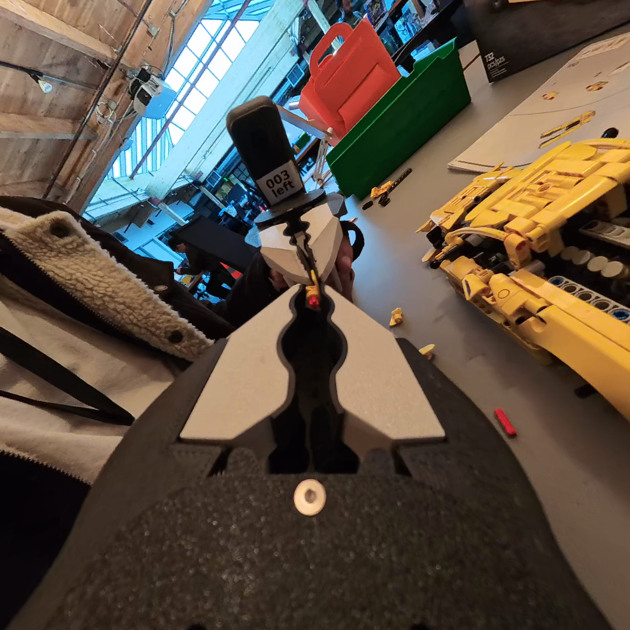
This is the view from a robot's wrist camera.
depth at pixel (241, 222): 172.5 in
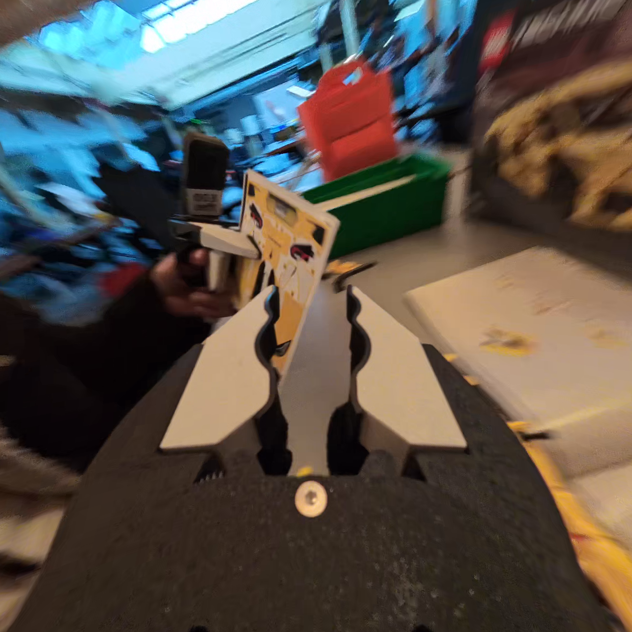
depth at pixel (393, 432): 2.6 in
